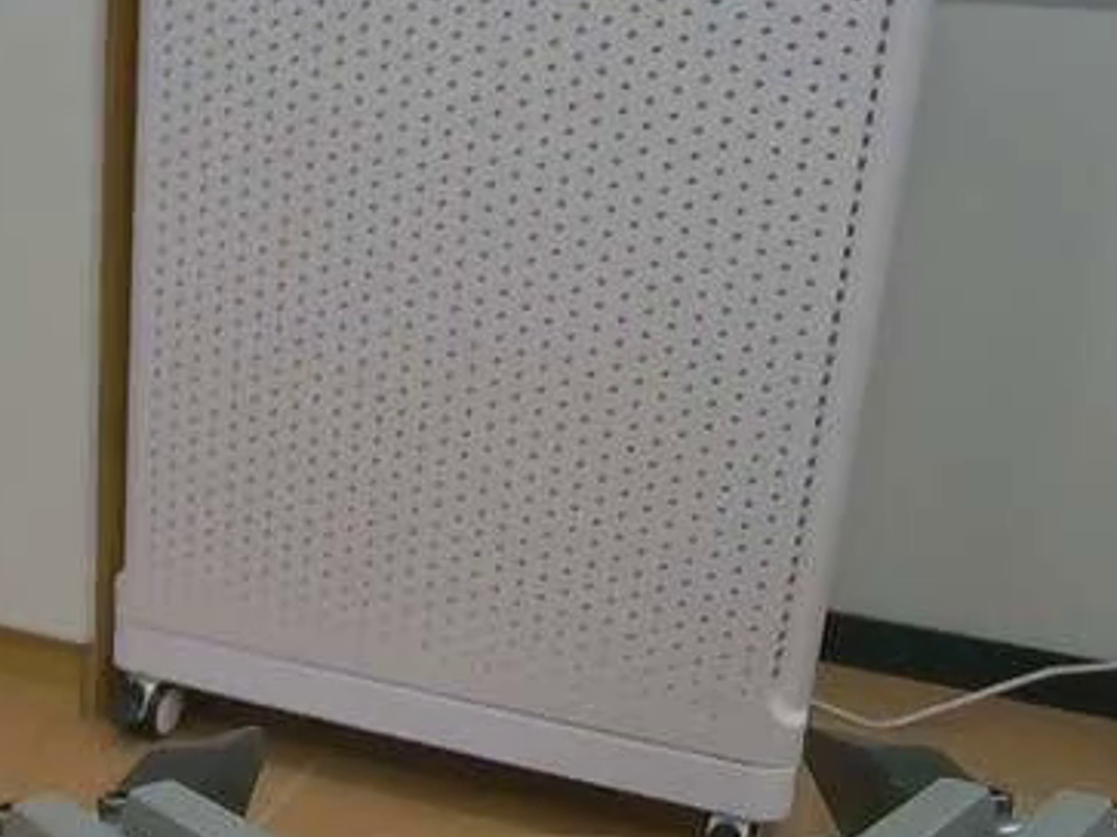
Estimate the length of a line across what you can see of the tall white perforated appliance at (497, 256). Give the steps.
Actual span: about 53.3 cm
Endpoints: (138, 243), (882, 270)
Span in the image = sqrt((882 - 138)^2 + (270 - 243)^2) = 744 px
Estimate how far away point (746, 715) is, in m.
0.852
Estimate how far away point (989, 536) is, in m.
1.249
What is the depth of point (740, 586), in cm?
83.4
